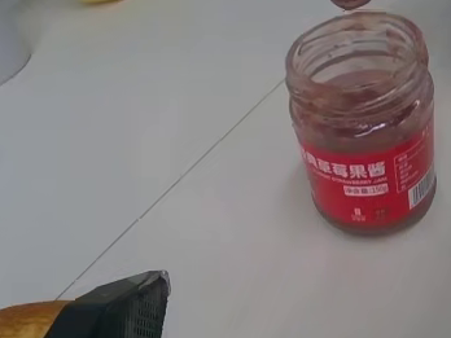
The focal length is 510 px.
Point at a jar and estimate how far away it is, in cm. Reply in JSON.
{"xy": [385, 102], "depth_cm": 17.7}
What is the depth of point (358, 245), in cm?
23.0
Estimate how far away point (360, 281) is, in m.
0.218
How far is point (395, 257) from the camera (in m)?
0.222
